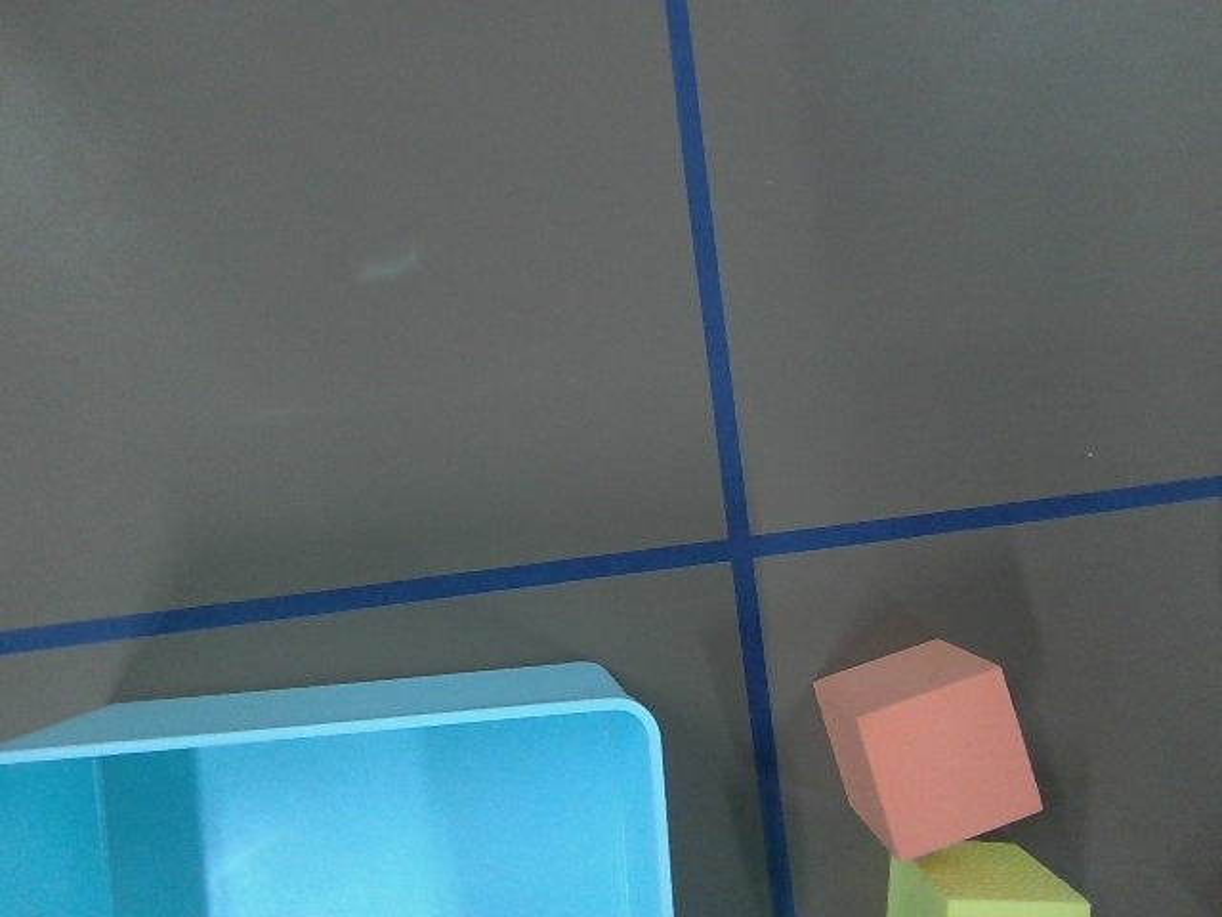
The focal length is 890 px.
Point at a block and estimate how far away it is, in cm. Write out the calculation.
Pixel: (923, 721)
Opposite edges: (897, 652), (960, 840)
Apparent span = √((960 - 897)² + (840 - 652)²) = 198 px
Real span ≈ 8.3 cm
Depth = focal length · real span / apparent span = 890 · 8.3 / 198 = 37.3 cm
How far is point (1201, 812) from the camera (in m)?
0.42
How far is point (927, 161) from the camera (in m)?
0.41
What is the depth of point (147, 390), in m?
0.39
